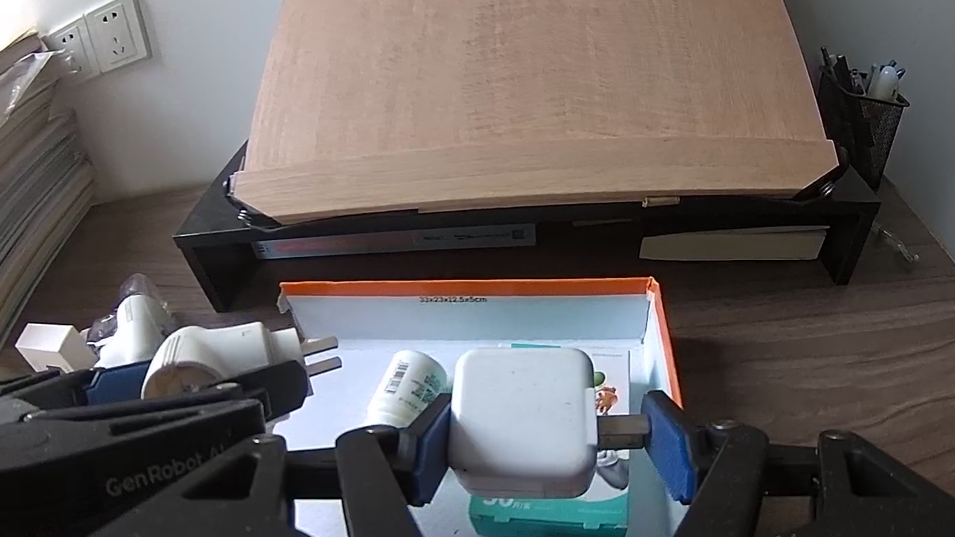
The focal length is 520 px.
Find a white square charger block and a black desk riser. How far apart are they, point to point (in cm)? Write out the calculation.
White square charger block: pixel (521, 422), depth ≈ 12.2 cm
Black desk riser: pixel (852, 216), depth ≈ 31.2 cm
Gap across the image ≈ 22.9 cm
Depth gap = 31.2 - 12.2 = 19.0 cm
Total distance = √(gap across the image² + depth gap²) = √(22.9² + 19.0²) = 29.8 cm
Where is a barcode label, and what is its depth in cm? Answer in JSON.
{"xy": [406, 384], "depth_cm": 25.4}
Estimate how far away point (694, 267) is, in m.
0.36
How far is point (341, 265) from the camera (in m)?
0.38
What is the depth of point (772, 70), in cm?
30.8
